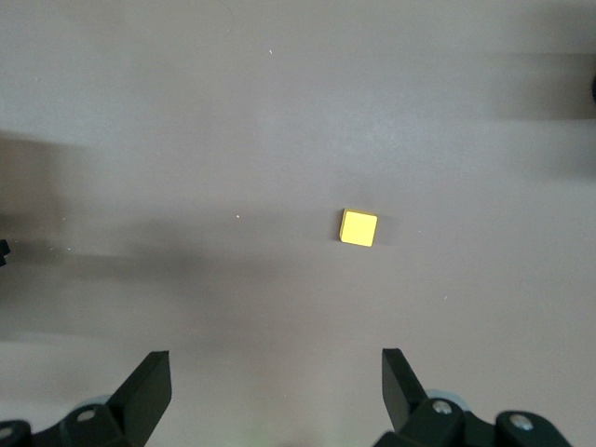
**Distance, the spot at pixel 359,255 to the spot at pixel 54,250 in centimetres? Number only.**
55

**How far apart, point to point, are the spot at pixel 293,209 and the spot at pixel 41,427 in centimetres? Number only.**
66

**How far into the scene is the spot at pixel 41,427, counting from the camera in centimetres? Number only.**
71

**Guess how far the spot at pixel 54,250 is from the lens. I need it in centimetres. Number only.**
65

**Camera-to-spot at pixel 272,69 range in centimetres? Number only.**
58

**What distance is the spot at pixel 293,209 from the camera at in centimetres? Number only.**
62

**Does the spot at pixel 337,341 fall at a range of less than 100 cm from the camera? Reply YES or NO.**
YES.

